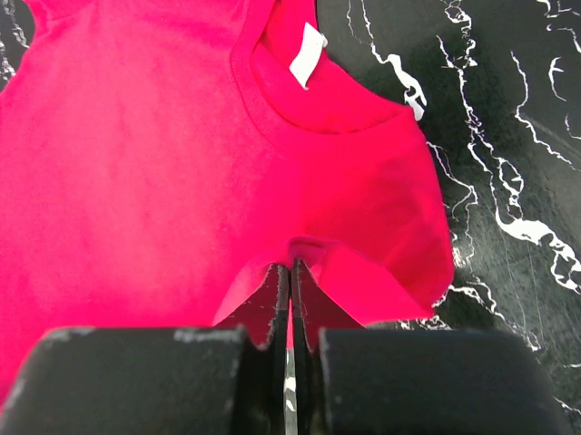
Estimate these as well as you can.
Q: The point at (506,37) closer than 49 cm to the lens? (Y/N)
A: Y
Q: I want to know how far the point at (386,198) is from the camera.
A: 25.6 cm
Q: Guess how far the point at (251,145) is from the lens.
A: 30.1 cm
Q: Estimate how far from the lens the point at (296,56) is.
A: 26.9 cm
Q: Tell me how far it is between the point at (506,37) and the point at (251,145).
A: 19.7 cm
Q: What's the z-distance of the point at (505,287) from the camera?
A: 24.4 cm
